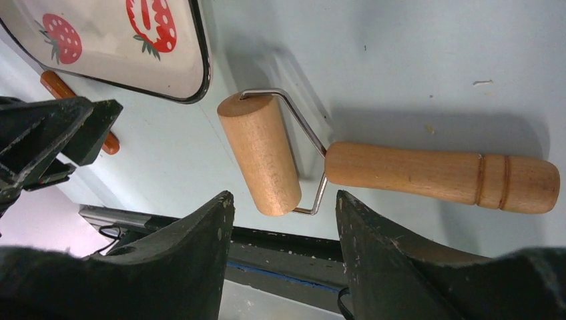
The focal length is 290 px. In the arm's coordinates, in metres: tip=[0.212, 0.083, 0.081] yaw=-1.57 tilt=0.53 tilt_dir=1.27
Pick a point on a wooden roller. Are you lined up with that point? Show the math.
Wooden roller: pixel (260, 153)
Going straight down, the gripper lands at: (333, 128)
Error right in the image ~ -0.036 m
Error up in the image ~ -0.012 m
Image right, in the arm's axes = (cos(yaw), sin(yaw)) = (cos(-1.57), sin(-1.57)) = (0.001, -1.000)
Image up, in the arm's axes = (-sin(yaw), cos(yaw)) = (1.000, 0.001)
Move = error right * image right + error up * image up = -0.036 * (0.001, -1.000) + (-0.012) * (1.000, 0.001) = (-0.012, 0.036) m
New position = tip + move = (0.212, 0.083) + (-0.012, 0.036) = (0.200, 0.119) m
Distance to move = sqrt((-0.012)**2 + 0.036**2) = 0.038 m
Lined up (within 0.02 m)? 0.038 >= 0.02, so no
